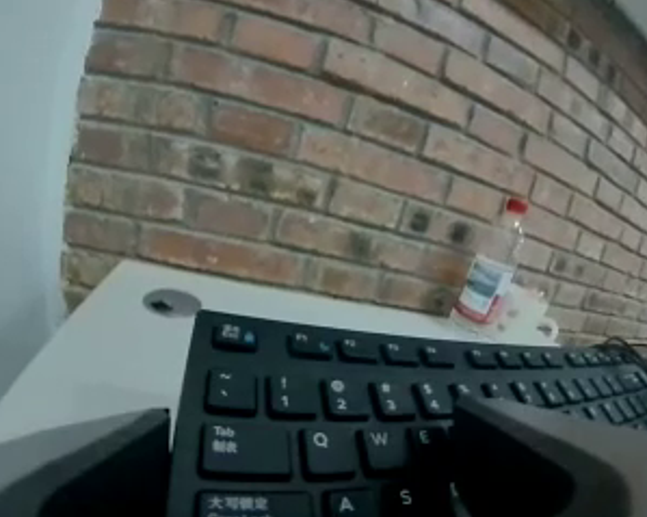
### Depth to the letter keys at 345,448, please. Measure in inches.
About 3.8 inches

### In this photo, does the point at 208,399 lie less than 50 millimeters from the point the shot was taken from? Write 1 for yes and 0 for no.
0

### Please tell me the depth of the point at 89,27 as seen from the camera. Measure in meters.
About 0.296 meters

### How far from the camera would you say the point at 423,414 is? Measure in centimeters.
About 11.1 centimeters

